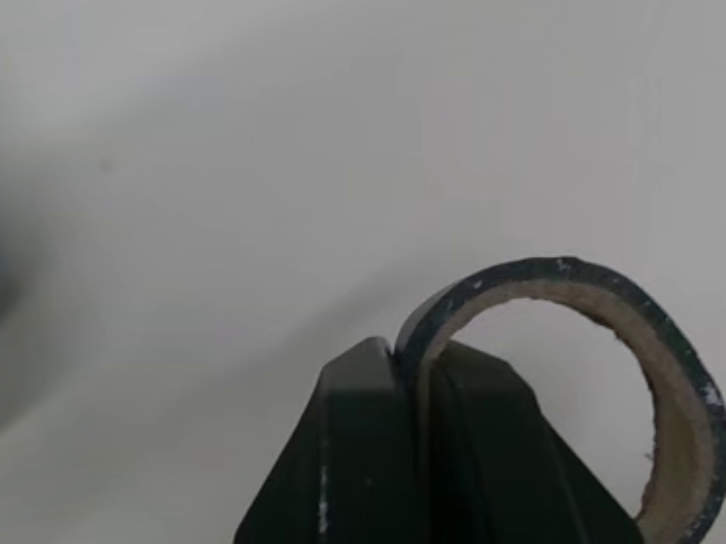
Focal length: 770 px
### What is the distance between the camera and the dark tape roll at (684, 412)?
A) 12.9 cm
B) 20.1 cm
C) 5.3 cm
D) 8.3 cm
D)

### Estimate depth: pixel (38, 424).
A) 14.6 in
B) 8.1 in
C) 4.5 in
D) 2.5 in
C)

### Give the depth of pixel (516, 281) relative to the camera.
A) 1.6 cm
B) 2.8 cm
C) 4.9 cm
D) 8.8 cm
D)

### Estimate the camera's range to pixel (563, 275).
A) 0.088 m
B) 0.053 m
A)

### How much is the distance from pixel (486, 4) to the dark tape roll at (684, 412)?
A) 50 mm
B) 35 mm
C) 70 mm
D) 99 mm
D)

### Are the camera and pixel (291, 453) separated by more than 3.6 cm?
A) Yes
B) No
A)

